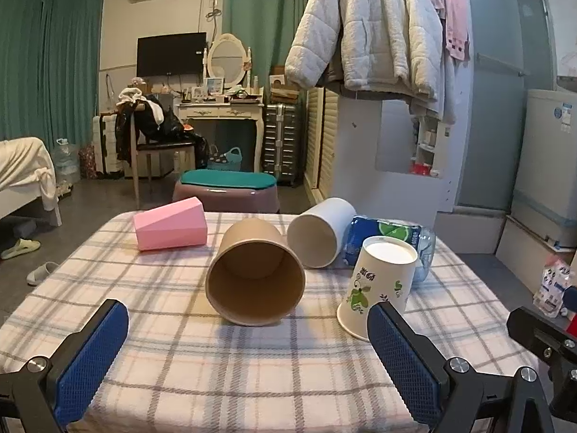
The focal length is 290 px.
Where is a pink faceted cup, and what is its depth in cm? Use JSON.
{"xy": [170, 224], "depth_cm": 38.0}
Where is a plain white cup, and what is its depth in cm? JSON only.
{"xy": [322, 232], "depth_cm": 34.4}
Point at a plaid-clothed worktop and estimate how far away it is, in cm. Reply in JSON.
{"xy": [211, 374], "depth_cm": 20.8}
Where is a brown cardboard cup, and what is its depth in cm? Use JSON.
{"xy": [256, 272], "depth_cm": 32.8}
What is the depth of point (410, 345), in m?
0.075
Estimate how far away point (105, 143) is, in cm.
256.2
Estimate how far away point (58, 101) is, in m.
2.822
